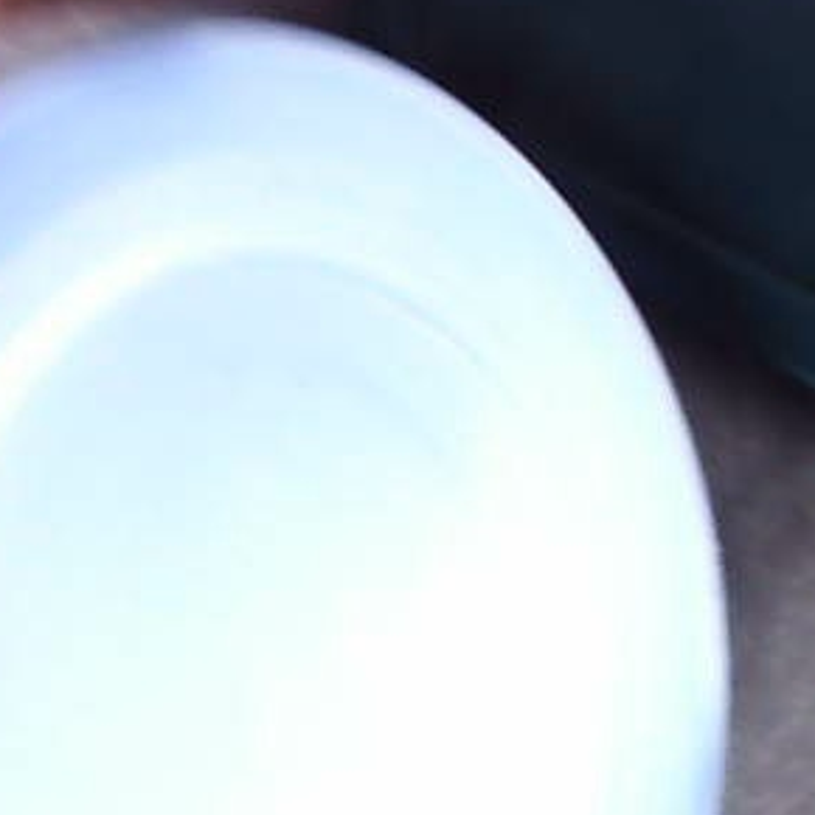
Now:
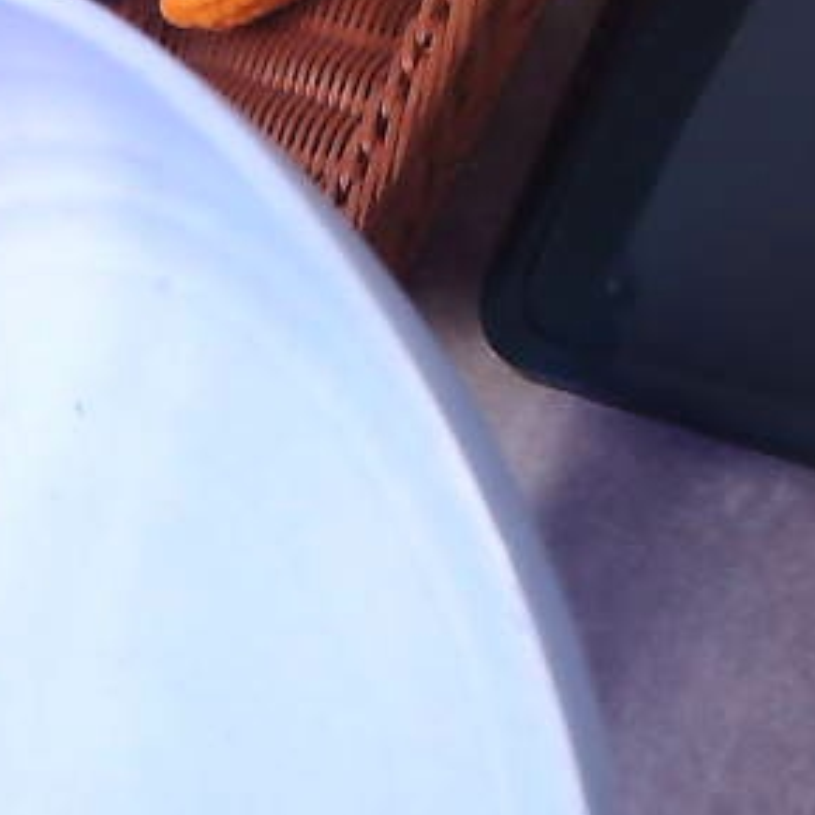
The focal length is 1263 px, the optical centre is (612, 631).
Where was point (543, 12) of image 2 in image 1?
out of view
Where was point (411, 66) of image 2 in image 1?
out of view
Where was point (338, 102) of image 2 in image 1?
out of view
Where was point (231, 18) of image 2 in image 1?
out of view
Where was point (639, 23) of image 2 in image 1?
out of view
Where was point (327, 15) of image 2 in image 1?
out of view
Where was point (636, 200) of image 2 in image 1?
out of view
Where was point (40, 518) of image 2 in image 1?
out of view
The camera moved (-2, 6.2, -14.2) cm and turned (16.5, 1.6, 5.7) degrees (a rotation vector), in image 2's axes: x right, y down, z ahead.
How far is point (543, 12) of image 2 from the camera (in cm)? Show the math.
Same point in image 1: out of view, so can't triangulate
Depth ≈ 38.3 cm
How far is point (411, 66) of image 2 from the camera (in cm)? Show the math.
Same point in image 1: out of view, so can't triangulate
Depth ≈ 32.0 cm
